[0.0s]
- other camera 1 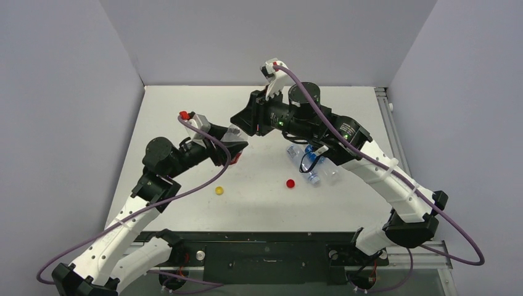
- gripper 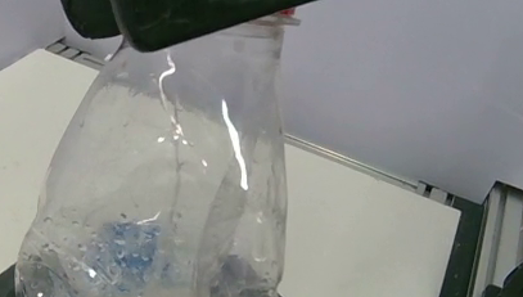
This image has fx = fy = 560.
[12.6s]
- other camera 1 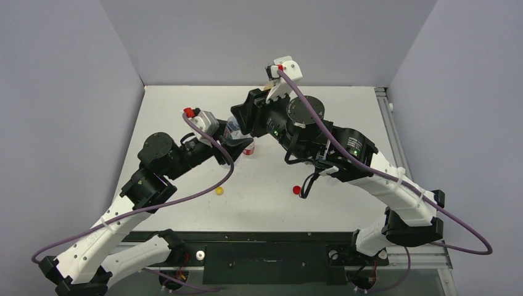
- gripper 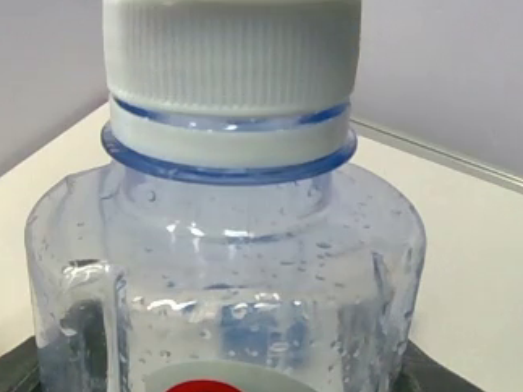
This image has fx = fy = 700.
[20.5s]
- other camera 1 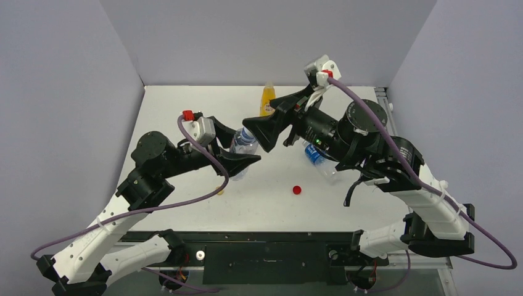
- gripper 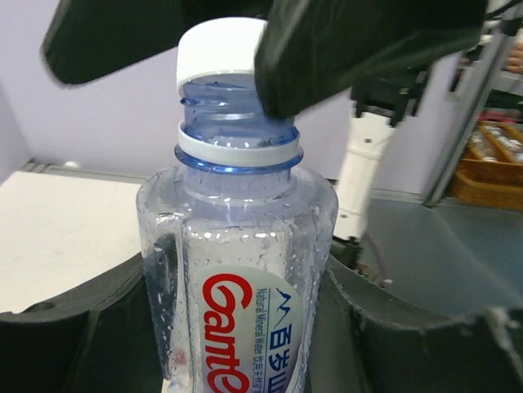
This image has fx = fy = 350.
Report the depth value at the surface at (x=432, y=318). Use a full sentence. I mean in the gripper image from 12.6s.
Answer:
The camera's distance to the surface at (x=432, y=318) comes out to 657mm.
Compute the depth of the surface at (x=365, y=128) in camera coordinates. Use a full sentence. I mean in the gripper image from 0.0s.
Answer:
Relative to the camera, the surface at (x=365, y=128) sits at a depth of 860mm.
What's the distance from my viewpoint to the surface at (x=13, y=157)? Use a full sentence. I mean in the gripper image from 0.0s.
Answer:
From where the picture was taken, the surface at (x=13, y=157) is about 691mm away.
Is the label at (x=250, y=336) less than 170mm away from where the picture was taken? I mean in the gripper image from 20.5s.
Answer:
yes
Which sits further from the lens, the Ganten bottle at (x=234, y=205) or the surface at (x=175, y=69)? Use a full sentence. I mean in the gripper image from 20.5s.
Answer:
Checking the surface at (x=175, y=69) against the Ganten bottle at (x=234, y=205), the farther from the camera turns out to be the surface at (x=175, y=69).
